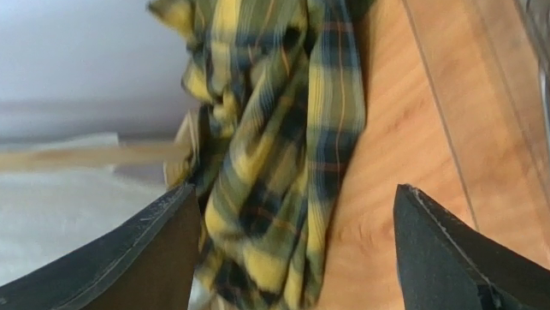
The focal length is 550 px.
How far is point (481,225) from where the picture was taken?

Roughly 38.4 cm.

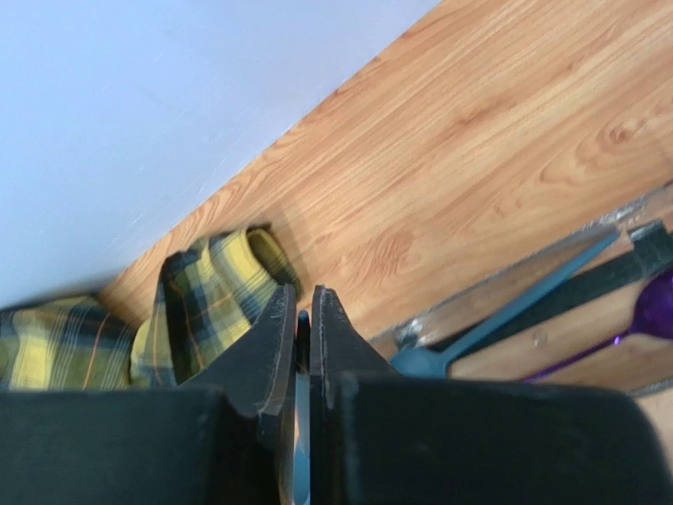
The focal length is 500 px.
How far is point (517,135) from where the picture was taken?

Roughly 33.1 cm.

